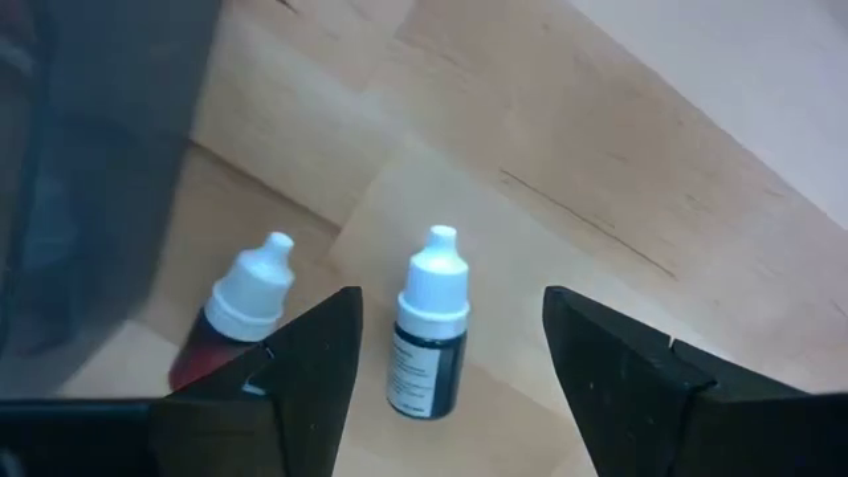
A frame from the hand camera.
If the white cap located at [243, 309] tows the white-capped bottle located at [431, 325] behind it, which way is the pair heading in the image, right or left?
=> left
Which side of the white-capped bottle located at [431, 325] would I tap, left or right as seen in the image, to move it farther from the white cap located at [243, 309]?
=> left
